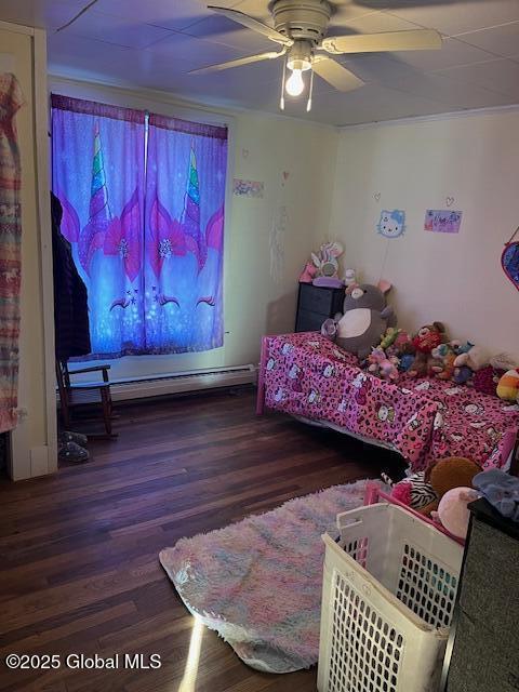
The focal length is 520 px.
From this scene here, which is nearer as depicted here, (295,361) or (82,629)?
(82,629)

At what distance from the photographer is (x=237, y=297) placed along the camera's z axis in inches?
178

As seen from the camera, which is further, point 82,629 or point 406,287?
point 406,287

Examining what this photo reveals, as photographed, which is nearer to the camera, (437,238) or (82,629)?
(82,629)

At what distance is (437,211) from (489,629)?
3.18 metres

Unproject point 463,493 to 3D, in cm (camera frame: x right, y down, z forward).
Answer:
(67, 48, 172)

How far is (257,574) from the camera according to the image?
230cm

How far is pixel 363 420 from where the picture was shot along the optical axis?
3.28 meters

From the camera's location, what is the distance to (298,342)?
12.7 feet

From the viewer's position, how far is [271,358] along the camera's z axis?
155 inches

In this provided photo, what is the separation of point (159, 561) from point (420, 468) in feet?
4.90

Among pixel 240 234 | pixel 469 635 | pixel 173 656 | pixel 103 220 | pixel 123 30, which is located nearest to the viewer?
pixel 469 635

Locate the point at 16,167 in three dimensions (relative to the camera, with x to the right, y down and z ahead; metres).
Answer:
(-1.20, -0.88, 2.58)

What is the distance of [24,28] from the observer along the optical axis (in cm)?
251

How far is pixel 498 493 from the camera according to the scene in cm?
123

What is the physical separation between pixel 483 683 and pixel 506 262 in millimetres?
2773

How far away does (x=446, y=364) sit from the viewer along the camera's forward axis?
3578 mm

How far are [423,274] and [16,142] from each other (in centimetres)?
284

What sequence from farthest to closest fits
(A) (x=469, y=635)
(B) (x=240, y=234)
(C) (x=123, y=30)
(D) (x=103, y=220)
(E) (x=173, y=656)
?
(B) (x=240, y=234), (D) (x=103, y=220), (C) (x=123, y=30), (E) (x=173, y=656), (A) (x=469, y=635)

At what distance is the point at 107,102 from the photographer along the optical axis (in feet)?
11.6

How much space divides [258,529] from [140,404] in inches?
72.4

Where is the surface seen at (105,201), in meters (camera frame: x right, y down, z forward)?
(-1.06, -1.00, 3.62)

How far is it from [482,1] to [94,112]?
252 cm
